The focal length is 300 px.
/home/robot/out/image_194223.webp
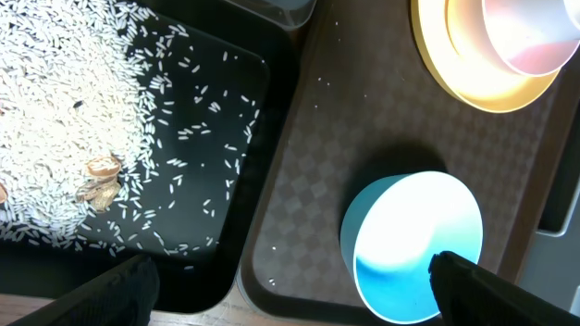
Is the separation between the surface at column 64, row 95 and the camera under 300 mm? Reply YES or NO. YES
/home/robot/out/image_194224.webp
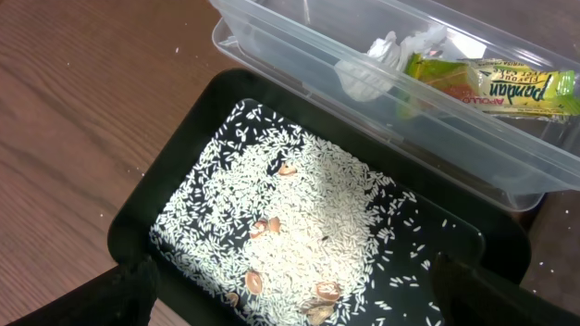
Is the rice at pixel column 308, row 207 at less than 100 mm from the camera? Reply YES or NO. NO
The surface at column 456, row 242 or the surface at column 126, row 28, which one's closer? The surface at column 456, row 242, by the look of it.
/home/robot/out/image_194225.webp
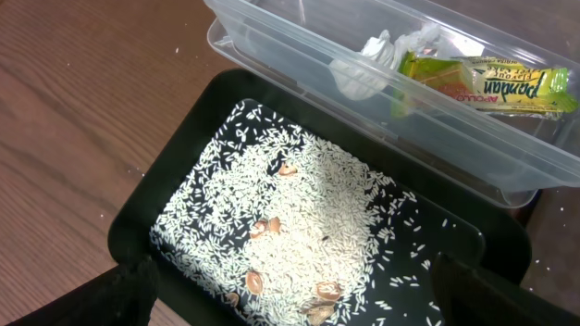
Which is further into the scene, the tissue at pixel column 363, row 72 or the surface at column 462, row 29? Looks like the surface at column 462, row 29.
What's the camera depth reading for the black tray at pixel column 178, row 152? The black tray at pixel column 178, row 152 sits about 263 mm away.
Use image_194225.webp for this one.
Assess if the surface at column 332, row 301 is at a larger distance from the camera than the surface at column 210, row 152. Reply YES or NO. NO
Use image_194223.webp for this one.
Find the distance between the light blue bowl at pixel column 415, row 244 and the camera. I'd estimate 277 mm.
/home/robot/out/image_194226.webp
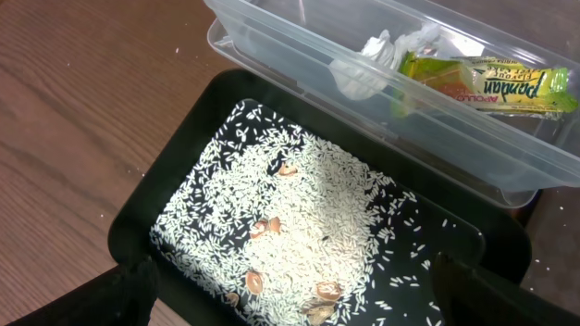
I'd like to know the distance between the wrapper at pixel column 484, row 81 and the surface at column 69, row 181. 400 mm
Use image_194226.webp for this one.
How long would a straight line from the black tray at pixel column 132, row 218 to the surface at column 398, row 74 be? I get 233 mm.
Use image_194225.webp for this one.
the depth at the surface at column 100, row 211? Somewhere near 291 mm.
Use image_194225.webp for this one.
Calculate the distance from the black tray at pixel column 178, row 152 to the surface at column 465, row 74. 254 mm
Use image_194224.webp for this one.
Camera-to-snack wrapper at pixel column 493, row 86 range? Around 249 mm.
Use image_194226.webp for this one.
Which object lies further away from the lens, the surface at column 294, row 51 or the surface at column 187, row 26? The surface at column 187, row 26 is the farther one.
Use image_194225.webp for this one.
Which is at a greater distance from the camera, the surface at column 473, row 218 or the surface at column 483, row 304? The surface at column 473, row 218 is further.
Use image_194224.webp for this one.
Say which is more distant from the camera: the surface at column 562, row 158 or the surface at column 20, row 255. The surface at column 20, row 255, by depth.
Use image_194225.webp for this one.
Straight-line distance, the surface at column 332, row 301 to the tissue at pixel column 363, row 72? Estimated: 175 mm.
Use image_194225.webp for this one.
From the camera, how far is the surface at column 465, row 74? I'd say 250 mm.
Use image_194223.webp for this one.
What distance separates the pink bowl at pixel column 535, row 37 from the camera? Around 218 mm.
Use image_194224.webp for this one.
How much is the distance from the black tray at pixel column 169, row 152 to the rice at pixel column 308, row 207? Estimated: 127 mm.
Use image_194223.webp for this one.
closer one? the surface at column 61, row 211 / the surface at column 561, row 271 Looks like the surface at column 61, row 211.
